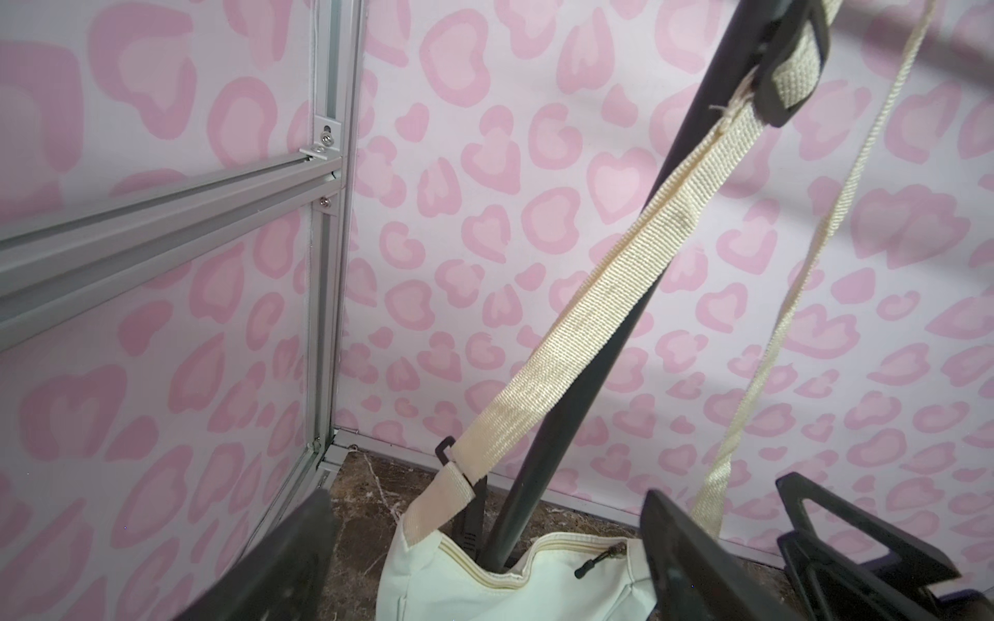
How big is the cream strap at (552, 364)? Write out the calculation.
Real size ≈ 27.9 cm
Edges: (410, 544), (755, 109)
Size in pixels = √((755 - 410)² + (544 - 109)²) = 555 px
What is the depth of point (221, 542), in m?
0.37
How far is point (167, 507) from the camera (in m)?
0.29
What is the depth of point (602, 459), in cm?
55.8
